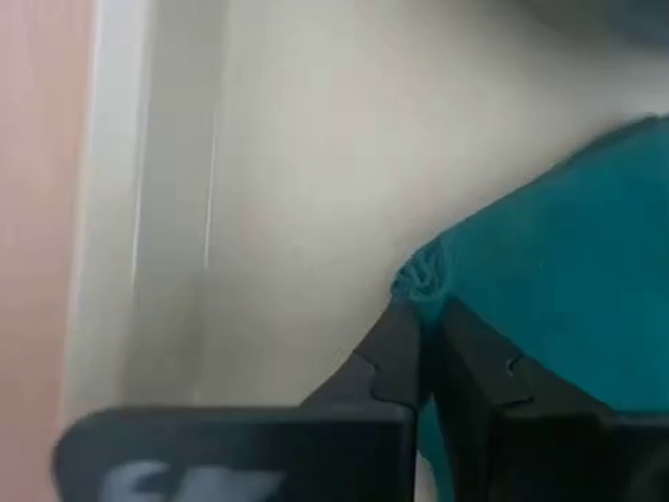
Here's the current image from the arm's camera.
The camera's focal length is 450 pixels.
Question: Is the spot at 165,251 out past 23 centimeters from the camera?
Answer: No

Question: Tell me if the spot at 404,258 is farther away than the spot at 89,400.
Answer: Yes

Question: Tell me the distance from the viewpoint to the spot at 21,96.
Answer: About 9.5 centimeters

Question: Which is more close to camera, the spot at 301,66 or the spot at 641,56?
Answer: The spot at 301,66

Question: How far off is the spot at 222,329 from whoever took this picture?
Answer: About 10.2 centimeters

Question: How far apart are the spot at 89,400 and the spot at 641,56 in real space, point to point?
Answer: About 18.7 centimeters

